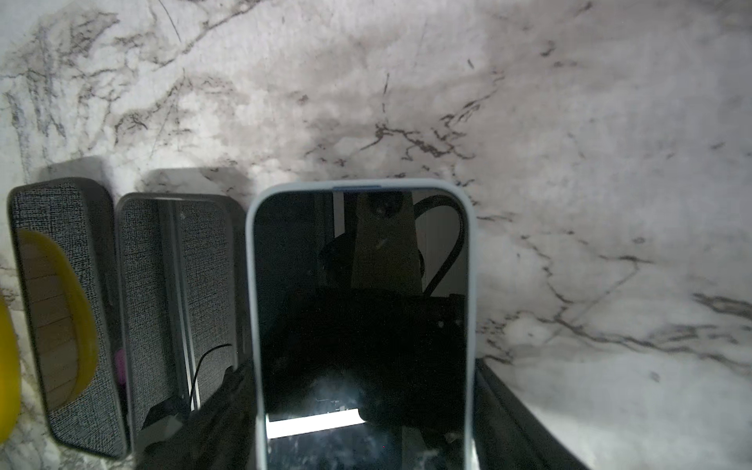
In the tool frame, the phone at pixel (361,282) is offset from the fingertips by 0.0 cm left, 3.0 cm up and 1.2 cm forward.
